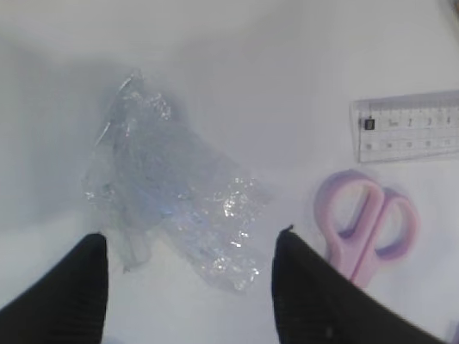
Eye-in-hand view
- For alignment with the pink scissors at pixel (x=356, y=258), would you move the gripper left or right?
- Confirmed: right.
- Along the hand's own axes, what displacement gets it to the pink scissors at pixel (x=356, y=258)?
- Move the gripper 2.9 in right, 1.5 in down and 2.2 in forward.
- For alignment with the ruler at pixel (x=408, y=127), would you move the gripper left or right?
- Confirmed: right.
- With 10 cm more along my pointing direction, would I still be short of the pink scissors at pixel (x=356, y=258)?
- No
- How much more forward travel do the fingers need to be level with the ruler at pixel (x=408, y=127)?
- Around 3.2 in forward.
